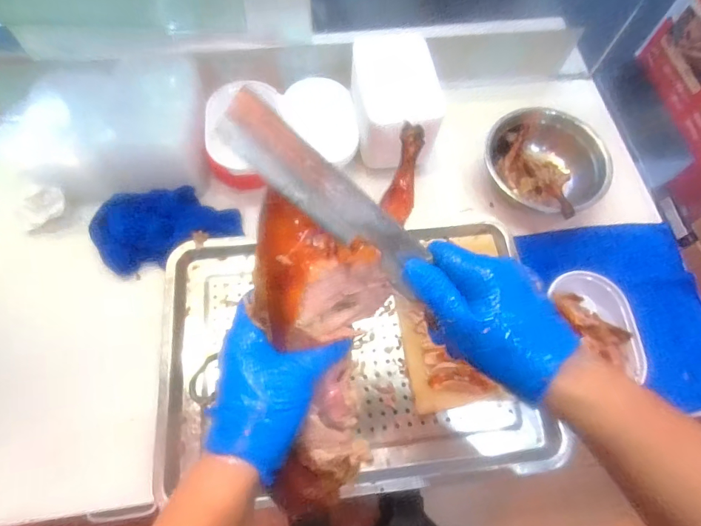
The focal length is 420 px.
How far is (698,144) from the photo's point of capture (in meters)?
1.317

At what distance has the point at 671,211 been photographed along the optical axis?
57.52 inches

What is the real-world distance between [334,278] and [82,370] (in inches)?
20.41

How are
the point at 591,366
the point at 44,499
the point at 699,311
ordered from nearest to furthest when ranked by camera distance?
1. the point at 591,366
2. the point at 44,499
3. the point at 699,311

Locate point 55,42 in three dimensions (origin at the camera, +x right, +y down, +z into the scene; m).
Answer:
(-0.413, -0.309, 0.586)

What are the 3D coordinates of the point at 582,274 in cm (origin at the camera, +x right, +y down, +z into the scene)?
(32.8, 1.6, 59.1)

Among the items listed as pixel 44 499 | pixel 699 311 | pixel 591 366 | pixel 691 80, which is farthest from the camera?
pixel 691 80

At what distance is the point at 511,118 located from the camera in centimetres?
65.9

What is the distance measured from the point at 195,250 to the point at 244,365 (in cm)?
34.1

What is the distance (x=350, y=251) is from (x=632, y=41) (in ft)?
5.915

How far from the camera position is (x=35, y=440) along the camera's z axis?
0.565m

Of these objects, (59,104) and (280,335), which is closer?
(280,335)

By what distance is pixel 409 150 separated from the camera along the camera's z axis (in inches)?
10.83

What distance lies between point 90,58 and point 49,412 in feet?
1.660

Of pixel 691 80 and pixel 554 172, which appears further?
pixel 691 80

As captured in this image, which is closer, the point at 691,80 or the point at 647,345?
the point at 647,345

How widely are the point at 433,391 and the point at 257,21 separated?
23.58 inches

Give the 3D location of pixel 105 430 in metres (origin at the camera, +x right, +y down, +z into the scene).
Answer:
(-0.348, 0.239, 0.596)

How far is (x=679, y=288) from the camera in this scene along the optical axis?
0.613m

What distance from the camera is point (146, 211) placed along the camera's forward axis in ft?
1.962

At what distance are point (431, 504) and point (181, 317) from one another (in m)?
1.002

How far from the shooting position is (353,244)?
0.898ft

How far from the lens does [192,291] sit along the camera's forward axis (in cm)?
57.6
